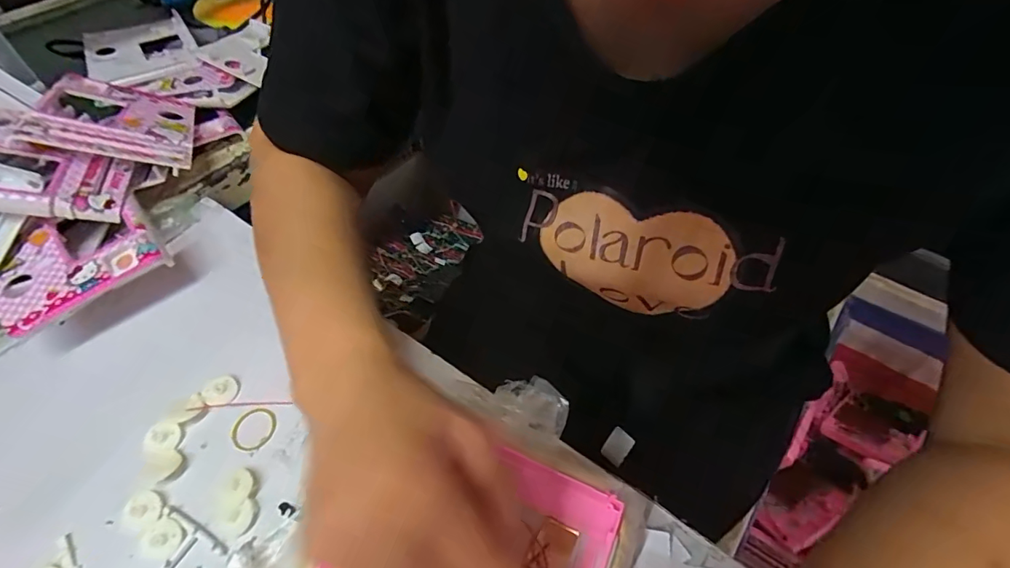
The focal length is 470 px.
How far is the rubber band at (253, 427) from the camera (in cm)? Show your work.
Endpoints: (230, 429), (275, 429)
True span ≈ 3.1 cm
Apparent span = 275 − 230 = 45 px
Distance = focal length × true span / apparent span = 470 × 3.1 / 45 = 32.4 cm
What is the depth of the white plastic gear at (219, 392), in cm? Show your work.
Endpoints: (199, 391), (239, 391)
True span ≈ 2.9 cm
Apparent span = 239 − 199 = 40 px
Distance = focal length × true span / apparent span = 470 × 2.9 / 40 = 34.1 cm
